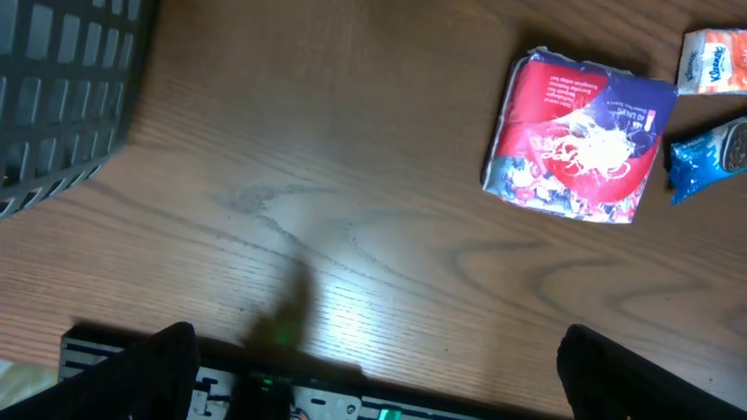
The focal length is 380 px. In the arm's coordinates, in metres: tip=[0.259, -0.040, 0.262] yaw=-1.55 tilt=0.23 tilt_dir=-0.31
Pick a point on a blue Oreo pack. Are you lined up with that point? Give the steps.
Blue Oreo pack: pixel (709, 159)
Going straight down, the gripper lands at: (353, 179)
Error right in the picture ≈ 0.330 m
Error up in the picture ≈ 0.024 m
Picture right, in the arm's axes = (cos(yaw), sin(yaw)) = (cos(-1.55), sin(-1.55)) = (0.021, -1.000)
Picture up, in the arm's axes = (-sin(yaw), cos(yaw)) = (1.000, 0.021)
Move = error right · picture right + error up · picture up = 0.330 · (0.021, -1.000) + 0.024 · (1.000, 0.021) = (0.031, -0.329) m
Goal = tip + move = (0.259, -0.040) + (0.031, -0.329) = (0.290, -0.369) m
Distance to move = √(0.031² + (-0.329)²) = 0.330 m
Lined up (within 0.02 m)? 0.330 ≥ 0.02, so no
